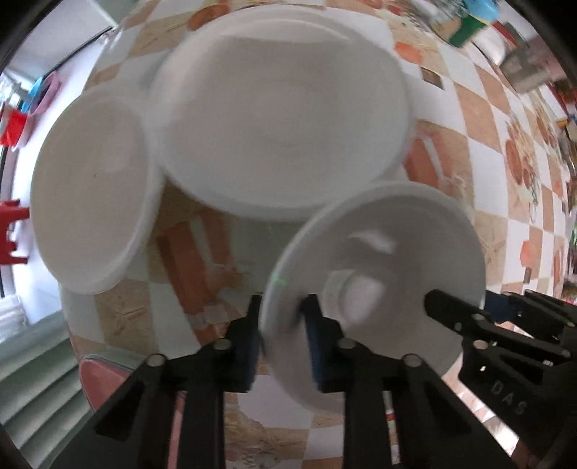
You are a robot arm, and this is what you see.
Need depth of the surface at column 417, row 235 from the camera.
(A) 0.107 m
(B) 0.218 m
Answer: (A)
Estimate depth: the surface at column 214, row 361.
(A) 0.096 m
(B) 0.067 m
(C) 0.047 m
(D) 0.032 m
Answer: (B)
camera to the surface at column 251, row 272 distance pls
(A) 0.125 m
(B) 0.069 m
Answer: (A)
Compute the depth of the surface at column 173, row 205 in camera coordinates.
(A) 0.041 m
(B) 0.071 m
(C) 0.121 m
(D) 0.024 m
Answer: (C)
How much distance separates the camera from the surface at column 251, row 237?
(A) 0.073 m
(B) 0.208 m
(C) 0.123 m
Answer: (C)
